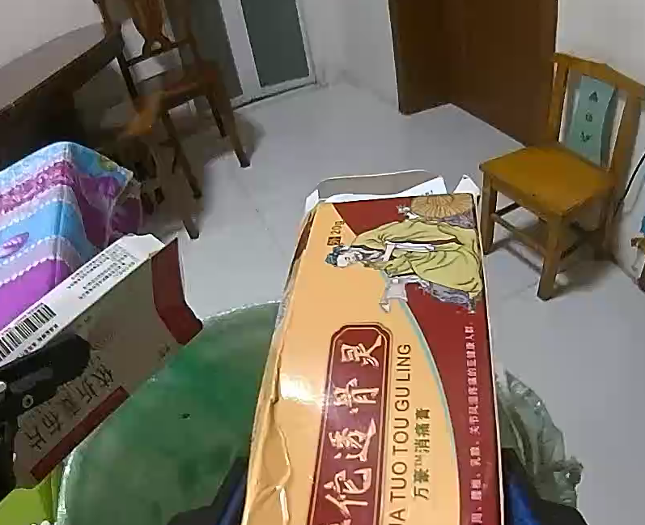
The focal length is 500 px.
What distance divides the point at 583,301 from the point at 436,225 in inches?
43.43

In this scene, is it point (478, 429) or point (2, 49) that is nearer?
point (478, 429)

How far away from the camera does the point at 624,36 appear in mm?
854

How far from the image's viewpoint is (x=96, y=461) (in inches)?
9.48

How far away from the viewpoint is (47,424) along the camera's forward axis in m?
0.164

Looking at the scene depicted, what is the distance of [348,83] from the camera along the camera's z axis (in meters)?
2.362

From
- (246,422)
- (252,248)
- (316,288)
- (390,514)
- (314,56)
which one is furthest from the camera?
(314,56)

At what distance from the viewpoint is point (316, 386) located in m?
0.105

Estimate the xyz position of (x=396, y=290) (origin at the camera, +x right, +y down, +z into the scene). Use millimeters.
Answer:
(18, 7, 121)

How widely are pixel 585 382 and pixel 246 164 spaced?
55.61 inches

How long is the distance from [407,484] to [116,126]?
169.1 centimetres

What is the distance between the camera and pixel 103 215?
610 millimetres

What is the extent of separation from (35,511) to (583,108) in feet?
3.992

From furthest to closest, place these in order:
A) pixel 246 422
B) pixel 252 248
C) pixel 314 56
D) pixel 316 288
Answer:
pixel 314 56
pixel 252 248
pixel 246 422
pixel 316 288

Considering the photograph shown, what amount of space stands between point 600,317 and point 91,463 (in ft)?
3.609

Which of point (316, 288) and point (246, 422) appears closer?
point (316, 288)

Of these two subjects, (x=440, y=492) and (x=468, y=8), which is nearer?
(x=440, y=492)

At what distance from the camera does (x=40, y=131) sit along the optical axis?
122.2 centimetres

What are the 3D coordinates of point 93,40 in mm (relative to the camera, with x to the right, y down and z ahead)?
(-691, -687, 1275)

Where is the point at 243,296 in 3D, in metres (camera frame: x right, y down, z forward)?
(-0.211, 0.088, 1.312)

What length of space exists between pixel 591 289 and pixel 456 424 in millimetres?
1174

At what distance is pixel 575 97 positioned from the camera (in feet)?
3.374

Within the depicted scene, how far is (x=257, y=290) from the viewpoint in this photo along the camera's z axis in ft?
4.331
